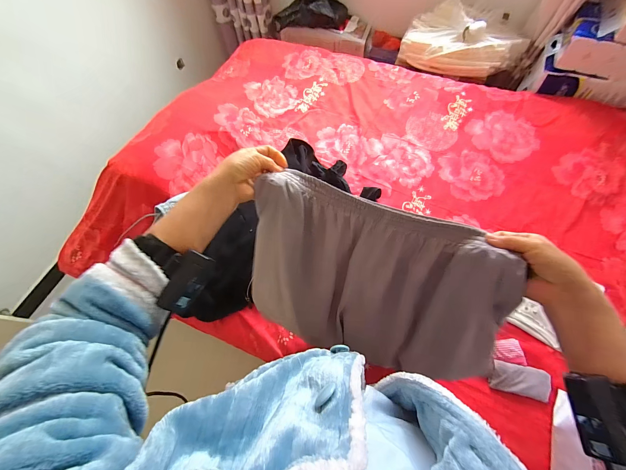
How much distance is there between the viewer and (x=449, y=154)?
3.894 feet

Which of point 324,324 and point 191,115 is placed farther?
point 191,115

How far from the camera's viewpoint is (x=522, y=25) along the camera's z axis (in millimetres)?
1402

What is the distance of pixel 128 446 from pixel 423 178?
1185mm

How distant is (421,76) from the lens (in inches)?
55.95

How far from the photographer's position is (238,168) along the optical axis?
0.36 metres

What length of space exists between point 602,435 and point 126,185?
1244 millimetres

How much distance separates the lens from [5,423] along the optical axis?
17.5 centimetres

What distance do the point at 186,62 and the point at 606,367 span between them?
8.846 feet

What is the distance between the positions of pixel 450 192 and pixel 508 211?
0.703ft

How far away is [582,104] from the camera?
4.179 feet

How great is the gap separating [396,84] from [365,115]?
0.934 ft

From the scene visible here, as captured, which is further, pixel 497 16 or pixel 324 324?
pixel 497 16

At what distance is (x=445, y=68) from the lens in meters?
1.52

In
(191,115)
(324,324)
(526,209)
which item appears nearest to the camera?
(324,324)

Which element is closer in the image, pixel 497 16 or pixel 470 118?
pixel 470 118

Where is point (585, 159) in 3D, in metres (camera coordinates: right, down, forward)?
(1.109, -0.308, 1.108)

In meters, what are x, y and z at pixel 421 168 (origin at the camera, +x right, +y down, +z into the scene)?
(0.466, -0.284, 1.168)

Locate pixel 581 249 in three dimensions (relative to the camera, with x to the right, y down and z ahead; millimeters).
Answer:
(960, 53, 974)

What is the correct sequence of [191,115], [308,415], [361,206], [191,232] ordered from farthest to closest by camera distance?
[191,115] > [361,206] > [191,232] > [308,415]

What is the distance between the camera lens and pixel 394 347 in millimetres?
514

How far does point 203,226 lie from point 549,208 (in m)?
1.25

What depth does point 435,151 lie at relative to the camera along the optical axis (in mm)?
1203
